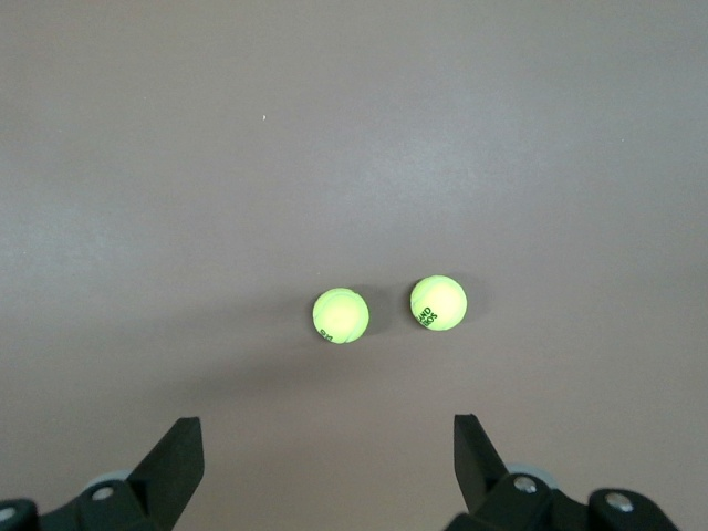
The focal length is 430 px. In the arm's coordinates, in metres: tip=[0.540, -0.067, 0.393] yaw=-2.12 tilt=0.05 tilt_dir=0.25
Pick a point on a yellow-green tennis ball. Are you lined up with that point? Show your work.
Yellow-green tennis ball: at (340, 312)
Where the gripper would land: (355, 292)
Offset right in the image ≈ -0.017 m
Offset up in the image ≈ -0.020 m
Image right, in the arm's axes = (cos(yaw), sin(yaw)) = (cos(-2.12), sin(-2.12)) = (-0.522, -0.853)
Image up, in the arm's axes = (-sin(yaw), cos(yaw)) = (0.853, -0.522)
Move = offset right × image right + offset up × image up = -0.017 × (-0.522, -0.853) + (-0.020) × (0.853, -0.522) = (-0.008, 0.025) m
New position = tip + move = (0.540, -0.067) + (-0.008, 0.025) = (0.532, -0.042) m
Distance to move = √((-0.008)² + 0.025²) = 0.026 m
Lined up (within 0.02 m)? 0.026 ≥ 0.02, so no
